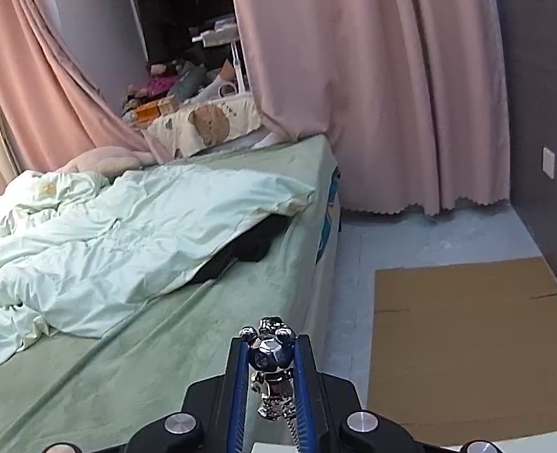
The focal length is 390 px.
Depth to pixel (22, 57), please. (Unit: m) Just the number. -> 1.74
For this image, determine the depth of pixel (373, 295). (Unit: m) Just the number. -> 1.37
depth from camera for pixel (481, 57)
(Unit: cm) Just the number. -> 132
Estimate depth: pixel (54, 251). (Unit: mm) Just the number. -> 993
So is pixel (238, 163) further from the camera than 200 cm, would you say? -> no
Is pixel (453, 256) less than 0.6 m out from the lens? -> no
